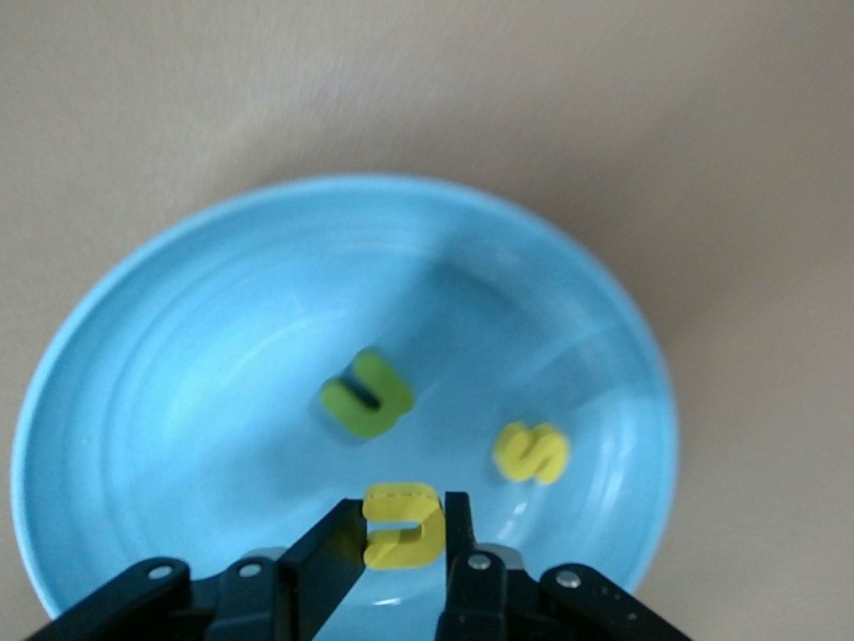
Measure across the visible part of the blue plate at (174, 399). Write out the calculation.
Actual size ~ 18.0 cm
Edges: (23, 404), (668, 376)
Apparent size = sqrt((668 - 23)**2 + (404 - 376)**2) = 646 px
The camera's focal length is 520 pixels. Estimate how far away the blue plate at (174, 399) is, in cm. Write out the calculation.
Depth = focal length * actual size / apparent size = 520 * 18.0 / 646 = 14.5 cm
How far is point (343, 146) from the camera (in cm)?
15.3
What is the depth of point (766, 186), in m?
0.176
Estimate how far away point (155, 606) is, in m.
0.099
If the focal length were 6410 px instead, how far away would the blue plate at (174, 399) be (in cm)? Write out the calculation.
Depth = focal length * actual size / apparent size = 6410 * 18.0 / 646 = 178.6 cm
